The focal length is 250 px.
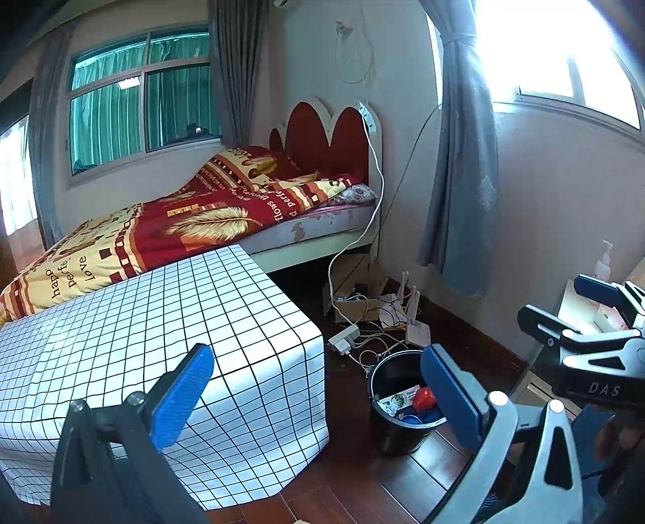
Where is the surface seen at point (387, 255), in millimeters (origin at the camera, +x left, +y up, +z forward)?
(-373, 100, 1239)

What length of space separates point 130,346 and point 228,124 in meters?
2.064

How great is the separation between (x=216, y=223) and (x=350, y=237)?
2.007 feet

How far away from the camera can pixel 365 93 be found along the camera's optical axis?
98.1cm

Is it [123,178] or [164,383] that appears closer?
[164,383]

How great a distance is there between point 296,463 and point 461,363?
2.303ft

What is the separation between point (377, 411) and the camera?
0.457 metres

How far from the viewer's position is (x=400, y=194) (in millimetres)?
1044

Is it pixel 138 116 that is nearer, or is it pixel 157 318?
pixel 157 318

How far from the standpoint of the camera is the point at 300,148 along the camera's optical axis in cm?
157.2

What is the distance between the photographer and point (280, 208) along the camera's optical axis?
90.1 centimetres

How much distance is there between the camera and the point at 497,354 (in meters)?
0.764

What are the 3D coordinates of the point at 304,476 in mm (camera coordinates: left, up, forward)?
(28, -537, 497)

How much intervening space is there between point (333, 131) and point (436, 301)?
1061mm

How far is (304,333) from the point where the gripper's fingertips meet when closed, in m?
0.277

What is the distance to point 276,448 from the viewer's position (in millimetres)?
475

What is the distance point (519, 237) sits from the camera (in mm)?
618

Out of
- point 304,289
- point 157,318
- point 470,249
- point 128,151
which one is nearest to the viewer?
point 157,318

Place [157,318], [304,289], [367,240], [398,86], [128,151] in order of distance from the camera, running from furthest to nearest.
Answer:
[128,151]
[304,289]
[367,240]
[398,86]
[157,318]

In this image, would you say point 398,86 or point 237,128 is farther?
point 237,128

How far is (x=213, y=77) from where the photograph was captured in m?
1.522

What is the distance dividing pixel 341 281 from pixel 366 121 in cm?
81.2

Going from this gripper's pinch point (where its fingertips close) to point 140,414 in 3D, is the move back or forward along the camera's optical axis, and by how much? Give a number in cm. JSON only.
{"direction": "back", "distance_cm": 7.1}

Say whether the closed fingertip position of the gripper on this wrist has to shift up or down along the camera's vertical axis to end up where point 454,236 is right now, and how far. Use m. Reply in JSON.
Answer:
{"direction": "up", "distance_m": 0.158}

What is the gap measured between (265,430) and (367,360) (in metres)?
0.534

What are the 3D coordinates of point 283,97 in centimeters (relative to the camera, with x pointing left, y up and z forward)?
(26.4, 147.6, 165.3)

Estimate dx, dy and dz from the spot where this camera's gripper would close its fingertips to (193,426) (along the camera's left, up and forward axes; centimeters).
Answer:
(19.7, -21.0, 17.9)
